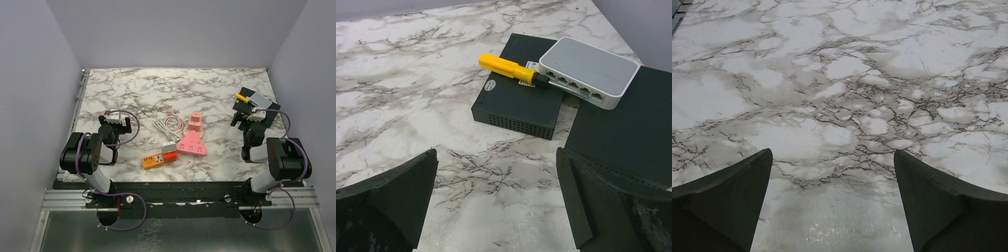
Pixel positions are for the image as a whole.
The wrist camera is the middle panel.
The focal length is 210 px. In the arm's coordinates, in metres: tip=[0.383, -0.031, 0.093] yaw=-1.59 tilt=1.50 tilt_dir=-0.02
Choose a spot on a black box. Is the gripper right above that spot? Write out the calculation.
Black box: at (517, 100)
Spot straight below the gripper: (504, 191)
Gap right in the picture ~ 0.018 m
Gap up in the picture ~ 0.100 m
Picture right, in the arm's axes = (cos(yaw), sin(yaw)) = (cos(-1.59), sin(-1.59)) = (-0.019, -1.000)
Picture up, in the arm's axes = (-sin(yaw), cos(yaw)) = (1.000, -0.019)
Move = gap right * picture right + gap up * picture up = 0.018 * (-0.019, -1.000) + 0.100 * (1.000, -0.019) = (0.100, -0.020) m
Goal = tip + move = (0.383, -0.031) + (0.100, -0.020) = (0.483, -0.051) m
Distance to move = sqrt(0.100**2 + (-0.020)**2) = 0.102 m
Lined up (within 0.02 m)? 0.102 >= 0.02, so no
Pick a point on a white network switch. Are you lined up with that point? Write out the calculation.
White network switch: at (589, 70)
Spot straight below the gripper: (504, 191)
Gap right in the picture ~ 0.104 m
Gap up in the picture ~ 0.120 m
Picture right, in the arm's axes = (cos(yaw), sin(yaw)) = (cos(-1.59), sin(-1.59)) = (-0.019, -1.000)
Picture up, in the arm's axes = (-sin(yaw), cos(yaw)) = (1.000, -0.019)
Move = gap right * picture right + gap up * picture up = 0.104 * (-0.019, -1.000) + 0.120 * (1.000, -0.019) = (0.118, -0.106) m
Goal = tip + move = (0.383, -0.031) + (0.118, -0.106) = (0.501, -0.137) m
Distance to move = sqrt(0.118**2 + (-0.106)**2) = 0.159 m
Lined up (within 0.02 m)? 0.159 >= 0.02, so no
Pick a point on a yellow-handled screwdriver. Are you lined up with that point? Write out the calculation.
Yellow-handled screwdriver: at (507, 67)
Spot straight below the gripper: (504, 191)
Gap right in the picture ~ 0.007 m
Gap up in the picture ~ 0.142 m
Picture right, in the arm's axes = (cos(yaw), sin(yaw)) = (cos(-1.59), sin(-1.59)) = (-0.019, -1.000)
Picture up, in the arm's axes = (-sin(yaw), cos(yaw)) = (1.000, -0.019)
Move = gap right * picture right + gap up * picture up = 0.007 * (-0.019, -1.000) + 0.142 * (1.000, -0.019) = (0.142, -0.010) m
Goal = tip + move = (0.383, -0.031) + (0.142, -0.010) = (0.525, -0.041) m
Distance to move = sqrt(0.142**2 + (-0.010)**2) = 0.142 m
Lined up (within 0.02 m)? 0.142 >= 0.02, so no
